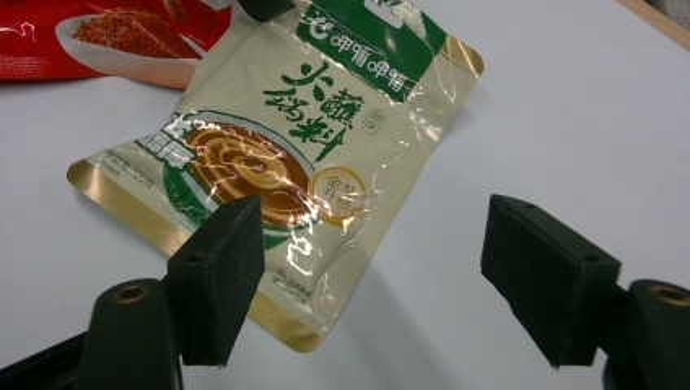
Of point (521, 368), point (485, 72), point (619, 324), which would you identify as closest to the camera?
point (619, 324)

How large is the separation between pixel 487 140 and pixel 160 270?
0.18 metres

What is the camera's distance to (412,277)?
0.517 ft

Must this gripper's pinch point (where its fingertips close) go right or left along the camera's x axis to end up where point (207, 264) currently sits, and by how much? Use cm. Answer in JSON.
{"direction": "left", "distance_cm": 3.4}

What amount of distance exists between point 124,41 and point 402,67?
0.476ft

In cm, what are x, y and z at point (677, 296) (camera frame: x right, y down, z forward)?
(5.8, 1.8, 6.2)

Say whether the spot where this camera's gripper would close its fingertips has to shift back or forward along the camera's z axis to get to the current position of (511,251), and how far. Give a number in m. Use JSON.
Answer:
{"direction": "back", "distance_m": 0.025}

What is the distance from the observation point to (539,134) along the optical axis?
21.6 cm

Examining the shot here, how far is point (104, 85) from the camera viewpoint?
18.3 cm

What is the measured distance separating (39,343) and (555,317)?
0.16 meters

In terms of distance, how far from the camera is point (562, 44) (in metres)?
0.27

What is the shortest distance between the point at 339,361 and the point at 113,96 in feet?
0.56

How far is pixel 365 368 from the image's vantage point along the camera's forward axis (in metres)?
0.14

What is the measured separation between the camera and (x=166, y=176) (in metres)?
0.15

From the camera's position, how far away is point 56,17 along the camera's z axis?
0.567ft

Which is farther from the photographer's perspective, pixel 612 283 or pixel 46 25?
pixel 46 25

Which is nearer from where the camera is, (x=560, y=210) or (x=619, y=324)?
(x=619, y=324)

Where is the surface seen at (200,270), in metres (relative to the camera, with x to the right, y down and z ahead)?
(-0.026, 0.014, 0.065)

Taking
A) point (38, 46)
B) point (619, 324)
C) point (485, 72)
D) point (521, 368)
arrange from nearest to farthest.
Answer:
point (619, 324), point (521, 368), point (38, 46), point (485, 72)

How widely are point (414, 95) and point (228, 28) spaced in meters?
0.11

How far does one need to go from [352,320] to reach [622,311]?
9.8 cm

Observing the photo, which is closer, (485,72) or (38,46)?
(38,46)

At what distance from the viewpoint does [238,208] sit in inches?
3.50

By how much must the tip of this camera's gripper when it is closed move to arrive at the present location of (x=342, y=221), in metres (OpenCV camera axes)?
(-0.010, 0.006, 0.047)

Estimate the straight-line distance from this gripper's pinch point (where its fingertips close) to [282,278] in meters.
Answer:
0.06

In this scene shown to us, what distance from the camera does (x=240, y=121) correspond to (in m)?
0.16

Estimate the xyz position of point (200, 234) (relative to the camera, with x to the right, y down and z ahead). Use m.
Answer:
(-0.031, 0.009, 0.076)
